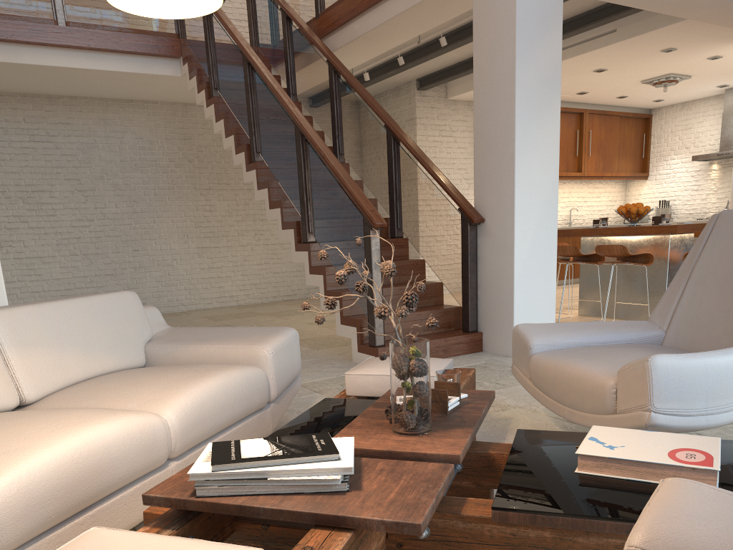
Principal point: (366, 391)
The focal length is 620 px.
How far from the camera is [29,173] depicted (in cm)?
789

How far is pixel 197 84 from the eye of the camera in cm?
688

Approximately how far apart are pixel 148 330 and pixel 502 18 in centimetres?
325

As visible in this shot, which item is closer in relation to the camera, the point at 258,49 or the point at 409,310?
the point at 409,310

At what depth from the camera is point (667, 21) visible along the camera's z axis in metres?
6.15

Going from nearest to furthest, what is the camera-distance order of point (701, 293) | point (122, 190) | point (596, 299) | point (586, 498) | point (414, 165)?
point (586, 498) → point (701, 293) → point (414, 165) → point (596, 299) → point (122, 190)

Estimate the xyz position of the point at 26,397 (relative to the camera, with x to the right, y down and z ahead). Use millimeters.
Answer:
(-1344, 23, 2464)

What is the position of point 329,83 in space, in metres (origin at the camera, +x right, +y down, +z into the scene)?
(-0.37, -3.07, 6.22)

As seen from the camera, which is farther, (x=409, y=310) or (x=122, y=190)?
(x=122, y=190)

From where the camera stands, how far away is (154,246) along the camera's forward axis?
883 centimetres

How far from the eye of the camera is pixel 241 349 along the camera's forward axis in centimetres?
298

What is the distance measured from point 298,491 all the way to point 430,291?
4044mm

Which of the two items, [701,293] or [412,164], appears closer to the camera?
[701,293]

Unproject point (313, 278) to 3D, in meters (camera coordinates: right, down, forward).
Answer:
(-0.44, -0.95, 5.23)

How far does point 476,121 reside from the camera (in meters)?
4.70

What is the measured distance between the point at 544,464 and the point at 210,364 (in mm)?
1716

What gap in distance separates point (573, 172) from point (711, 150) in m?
2.19

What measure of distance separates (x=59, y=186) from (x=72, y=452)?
7554 millimetres

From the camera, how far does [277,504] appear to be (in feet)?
4.65

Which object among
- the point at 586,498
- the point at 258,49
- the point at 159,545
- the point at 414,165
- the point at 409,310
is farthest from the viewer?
the point at 258,49

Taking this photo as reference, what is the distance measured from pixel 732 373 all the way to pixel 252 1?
7.49 m

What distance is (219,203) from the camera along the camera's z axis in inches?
362

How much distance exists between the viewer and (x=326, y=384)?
4.22 meters
